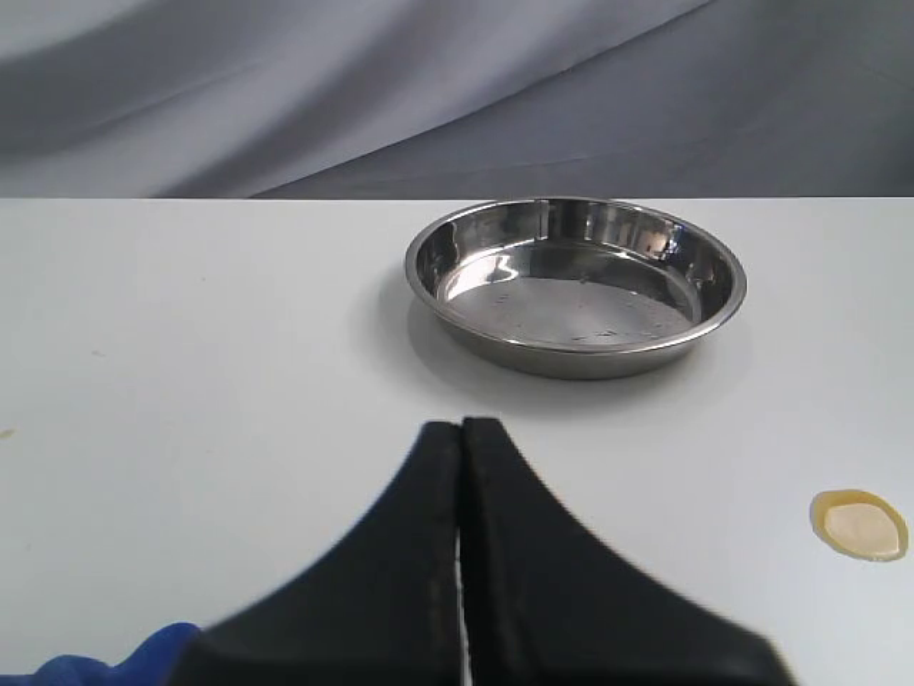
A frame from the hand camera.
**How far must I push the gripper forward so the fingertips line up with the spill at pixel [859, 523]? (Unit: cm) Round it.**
I'd say 19 cm.

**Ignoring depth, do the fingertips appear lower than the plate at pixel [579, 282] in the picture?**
Yes.

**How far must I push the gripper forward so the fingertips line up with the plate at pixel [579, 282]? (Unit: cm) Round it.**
I'd say 43 cm.

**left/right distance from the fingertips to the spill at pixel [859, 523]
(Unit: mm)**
Around 194 mm right.

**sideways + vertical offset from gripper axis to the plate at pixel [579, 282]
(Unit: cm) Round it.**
It's 10 cm right and 10 cm down in the gripper's frame.

